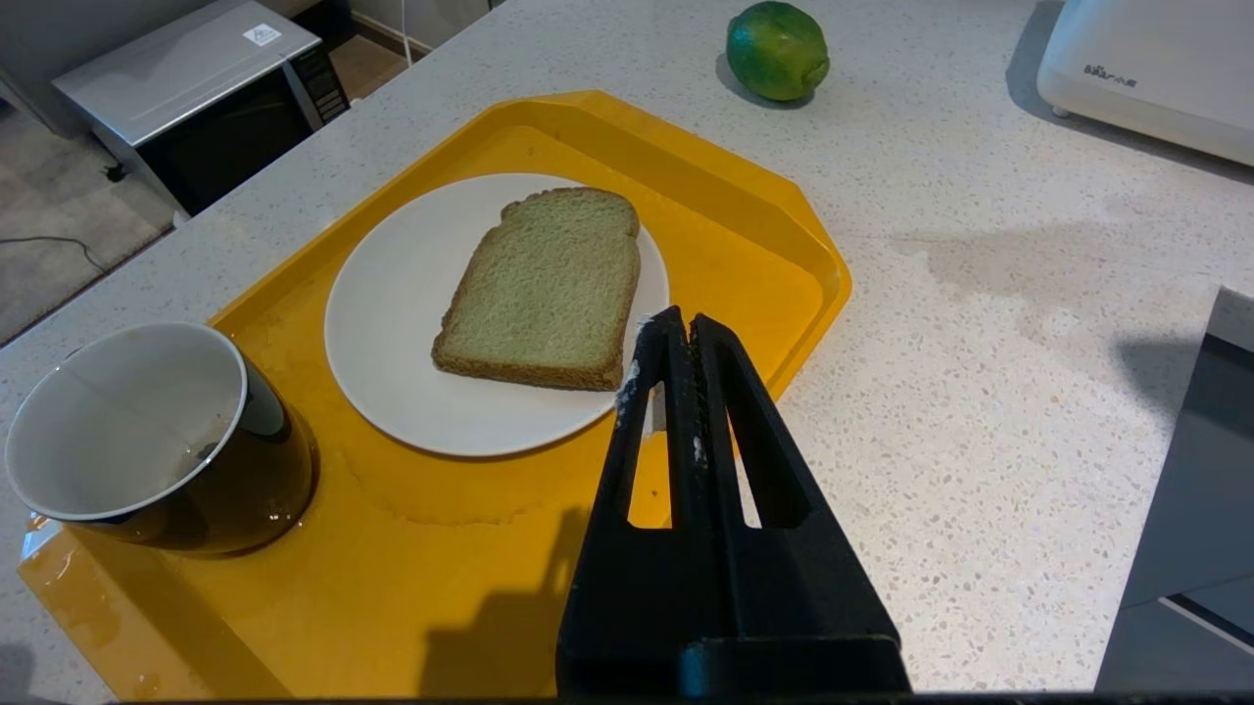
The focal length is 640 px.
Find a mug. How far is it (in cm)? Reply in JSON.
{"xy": [148, 442], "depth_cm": 29.9}
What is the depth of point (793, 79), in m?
0.47
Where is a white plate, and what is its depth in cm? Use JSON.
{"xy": [392, 392], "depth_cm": 35.0}
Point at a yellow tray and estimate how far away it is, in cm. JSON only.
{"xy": [784, 235], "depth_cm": 40.9}
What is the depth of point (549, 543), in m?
0.32
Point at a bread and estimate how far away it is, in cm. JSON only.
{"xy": [544, 288], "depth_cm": 36.5}
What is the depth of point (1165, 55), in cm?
41.5
